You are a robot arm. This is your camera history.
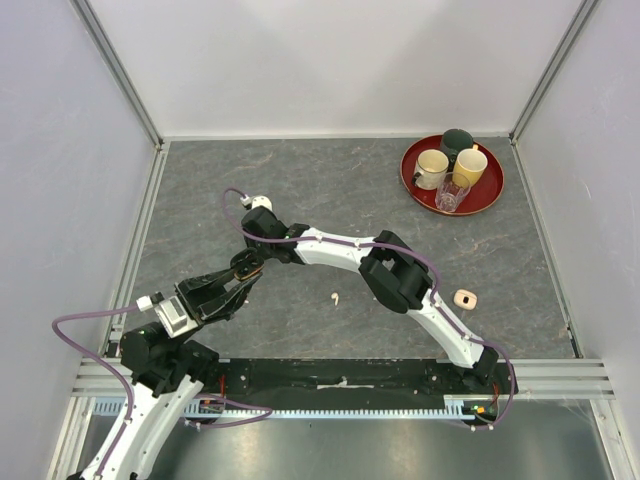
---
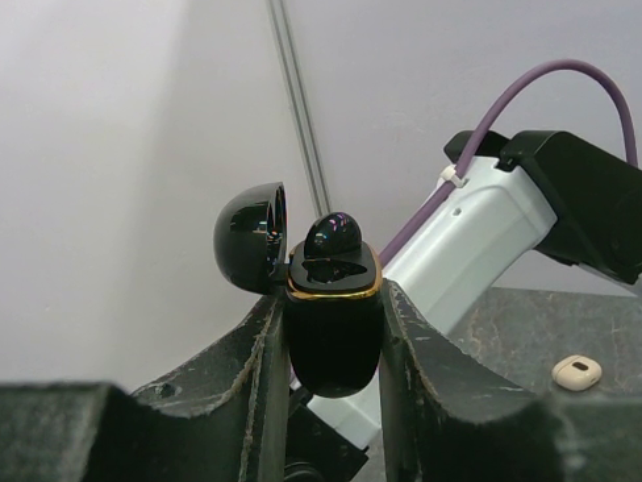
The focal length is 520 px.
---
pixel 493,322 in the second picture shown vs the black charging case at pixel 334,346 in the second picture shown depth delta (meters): 0.672
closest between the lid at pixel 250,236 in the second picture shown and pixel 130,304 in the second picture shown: lid at pixel 250,236 in the second picture shown
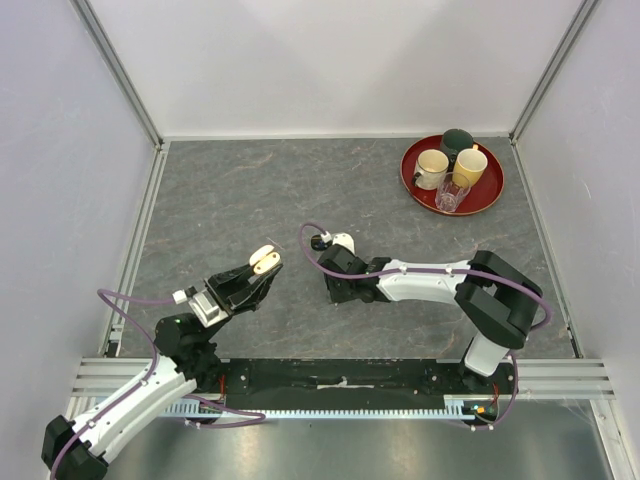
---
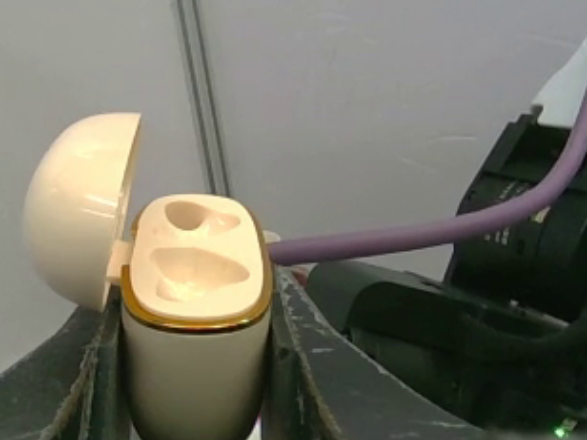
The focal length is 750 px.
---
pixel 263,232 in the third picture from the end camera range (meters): 0.115
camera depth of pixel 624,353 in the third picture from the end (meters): 0.642
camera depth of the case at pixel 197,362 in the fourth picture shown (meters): 0.111
